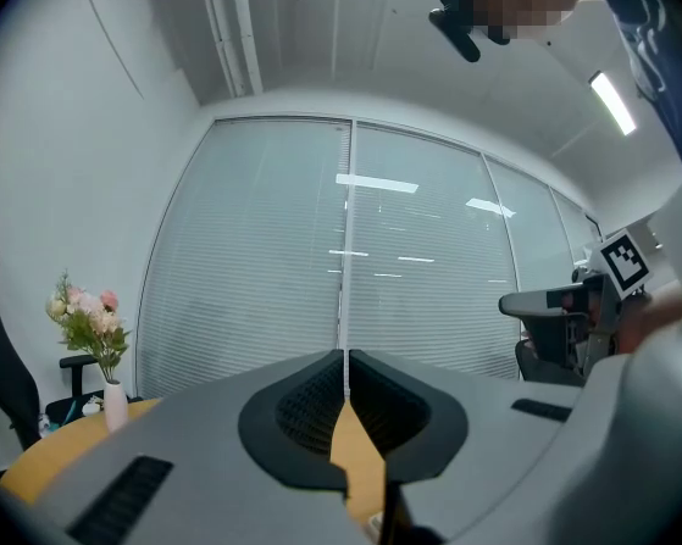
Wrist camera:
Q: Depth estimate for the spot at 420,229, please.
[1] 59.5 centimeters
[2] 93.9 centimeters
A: [2]
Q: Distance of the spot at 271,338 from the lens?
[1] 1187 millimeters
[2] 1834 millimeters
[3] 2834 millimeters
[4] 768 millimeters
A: [4]
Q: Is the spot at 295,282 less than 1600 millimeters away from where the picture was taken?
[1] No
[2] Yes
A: [2]
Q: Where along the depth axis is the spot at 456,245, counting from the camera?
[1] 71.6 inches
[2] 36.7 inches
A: [2]
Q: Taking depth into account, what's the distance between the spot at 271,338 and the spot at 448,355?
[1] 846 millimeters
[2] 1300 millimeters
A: [1]
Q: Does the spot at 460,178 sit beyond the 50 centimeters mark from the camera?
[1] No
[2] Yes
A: [2]
